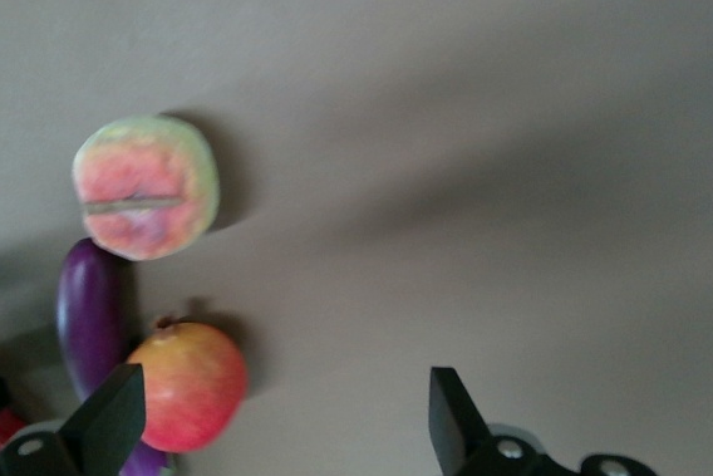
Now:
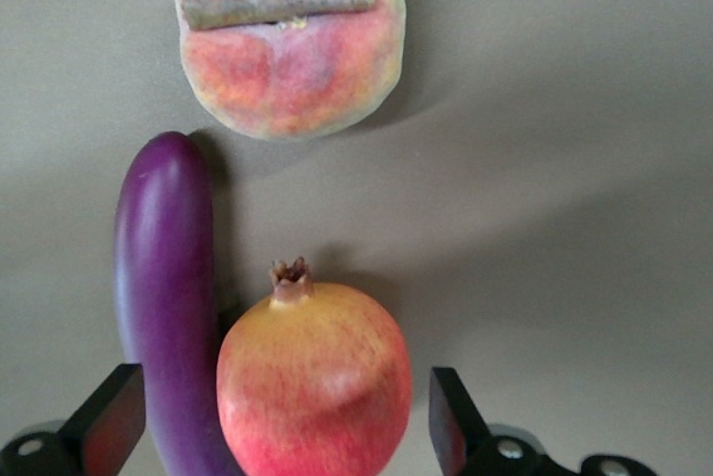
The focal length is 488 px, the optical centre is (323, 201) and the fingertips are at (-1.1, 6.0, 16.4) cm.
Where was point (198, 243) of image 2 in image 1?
[110, 304]
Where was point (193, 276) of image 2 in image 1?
[108, 325]
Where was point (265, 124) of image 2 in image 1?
[134, 256]
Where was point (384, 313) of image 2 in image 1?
[225, 341]
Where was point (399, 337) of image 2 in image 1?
[232, 356]
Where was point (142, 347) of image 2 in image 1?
[78, 368]
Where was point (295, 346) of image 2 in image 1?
[162, 367]
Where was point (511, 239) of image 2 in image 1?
[304, 291]
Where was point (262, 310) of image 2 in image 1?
[148, 344]
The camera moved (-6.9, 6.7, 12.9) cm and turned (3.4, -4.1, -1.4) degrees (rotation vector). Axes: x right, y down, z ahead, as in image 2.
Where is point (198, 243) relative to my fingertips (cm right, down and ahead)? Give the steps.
Match in image 1: (110, 304)
Lens distortion: small
Without the rotation = (110, 304) rotated by (-3.4, 4.1, 1.4) degrees = (145, 327)
Parallax in y = 327 - 243 = 84 px
Pixels from centre = 327 - 201 = 126 px
Depth = (focal length × move down - pixels from centre × move ahead) / parallax = (488 × 6.7 - 126 × 12.9) / 84 = (3269.6 - 1625.4) / 84 = 1644.2 / 84 = 19.6 cm
Right of the camera = (x - centre x) × depth / focal length = (198 - 323) × 19.6 / 488 = -5.0 cm
Down from the camera = (y - centre y) × depth / focal length = (243 - 201) × 19.6 / 488 = 1.7 cm
From the fingertips = (right, down, depth) - fingertips = (-5.0, 1.7, 19.6) - (-1.1, 6.0, 16.4) = (-3.9, -4.3, 3.2) cm
Between the fingers? no
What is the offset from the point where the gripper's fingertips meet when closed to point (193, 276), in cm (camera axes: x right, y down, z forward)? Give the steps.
Match in image 1: (108, 325)
Lens distortion: small
Without the rotation = (108, 325) rotated by (-3.4, 4.1, 1.4) degrees = (142, 347)
Parallax in y = 347 - 276 = 71 px
Pixels from centre = 347 - 201 = 146 px
Depth = (focal length × move down - pixels from centre × move ahead) / parallax = (488 × 6.7 - 146 × 12.9) / 71 = (3269.6 - 1883.4) / 71 = 1386.2 / 71 = 19.5 cm
Right of the camera = (x - centre x) × depth / focal length = (193 - 323) × 19.5 / 488 = -5.2 cm
Down from the camera = (y - centre y) × depth / focal length = (276 - 201) × 19.5 / 488 = 3.0 cm
From the fingertips = (right, down, depth) - fingertips = (-5.2, 3.0, 19.5) - (-1.1, 6.0, 16.4) = (-4.1, -3.0, 3.1) cm
Between the fingers? no
